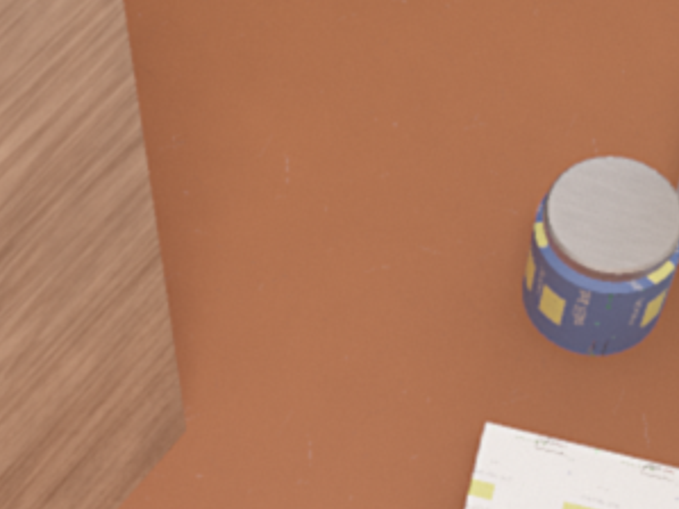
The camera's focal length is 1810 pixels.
From where the picture was taken, the spot at pixel (575, 171) is about 110.3 centimeters away.
Looking through the camera, the spot at pixel (503, 144) is about 124.0 centimeters away.
Of the spot at pixel (341, 114) and the spot at pixel (87, 487), the camera is closer to the spot at pixel (87, 487).
Of the two, the spot at pixel (46, 157) and the spot at pixel (128, 257), the farther is the spot at pixel (128, 257).
The distance of the spot at pixel (87, 487) from the spot at pixel (341, 114) is about 34.6 centimeters.
